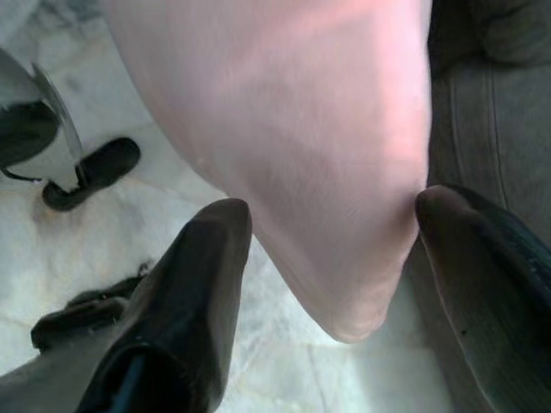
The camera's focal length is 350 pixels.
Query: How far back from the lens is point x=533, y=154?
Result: ~36.3 cm.
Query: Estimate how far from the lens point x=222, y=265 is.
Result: ~6.6 cm.
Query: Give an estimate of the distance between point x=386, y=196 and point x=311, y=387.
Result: ~70.0 cm.
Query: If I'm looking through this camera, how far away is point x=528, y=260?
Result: ~6.1 cm.
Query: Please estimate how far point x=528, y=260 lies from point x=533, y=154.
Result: ~38.2 cm.
